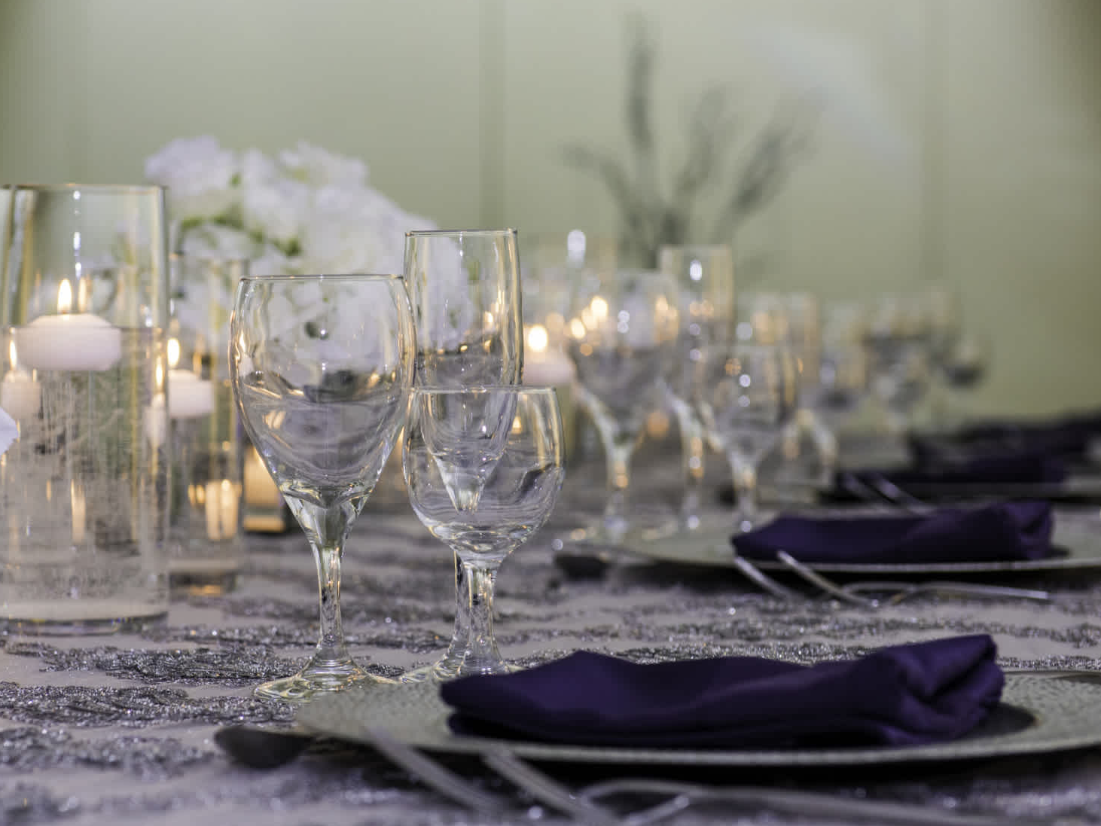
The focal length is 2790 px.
**Is the champagne flute at x=465, y=324 small enough across to fit a 0.13 feet opening? Yes or no?**
No

**Which of the flower bouquet at x=281, y=207 or the folded napkin at x=738, y=701 is the shorter distance from the camera?**
The folded napkin

